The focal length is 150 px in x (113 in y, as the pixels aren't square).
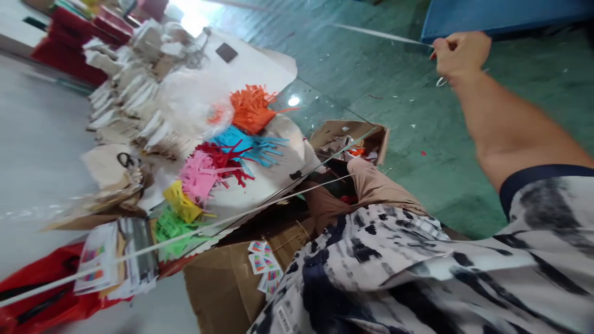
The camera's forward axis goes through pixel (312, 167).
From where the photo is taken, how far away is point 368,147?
46.69 inches

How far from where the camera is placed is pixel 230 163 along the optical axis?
0.54m

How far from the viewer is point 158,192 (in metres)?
0.73

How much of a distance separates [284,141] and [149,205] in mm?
818

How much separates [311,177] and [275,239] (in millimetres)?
465

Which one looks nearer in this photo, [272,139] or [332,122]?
[272,139]

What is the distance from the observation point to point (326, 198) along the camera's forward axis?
0.66 metres

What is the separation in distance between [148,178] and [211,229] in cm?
57.0

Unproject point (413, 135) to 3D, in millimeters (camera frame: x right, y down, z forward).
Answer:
(765, -325, 1101)

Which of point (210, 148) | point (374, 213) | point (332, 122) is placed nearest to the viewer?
point (374, 213)

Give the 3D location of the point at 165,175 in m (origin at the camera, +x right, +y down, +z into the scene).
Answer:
(-0.744, 0.054, 0.741)

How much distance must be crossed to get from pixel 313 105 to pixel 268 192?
1327 millimetres

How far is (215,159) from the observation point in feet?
1.67

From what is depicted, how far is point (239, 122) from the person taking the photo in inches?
20.48

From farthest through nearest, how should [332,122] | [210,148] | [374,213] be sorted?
[332,122], [210,148], [374,213]

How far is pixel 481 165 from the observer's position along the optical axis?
0.23 meters

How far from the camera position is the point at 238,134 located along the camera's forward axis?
0.51 meters

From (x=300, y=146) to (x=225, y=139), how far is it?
27.7 cm

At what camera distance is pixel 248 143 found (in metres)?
0.52

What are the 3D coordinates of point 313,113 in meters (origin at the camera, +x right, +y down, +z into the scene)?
(0.011, -0.686, 1.394)

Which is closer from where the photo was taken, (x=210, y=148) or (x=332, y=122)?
(x=210, y=148)

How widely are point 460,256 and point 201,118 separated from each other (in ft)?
2.57
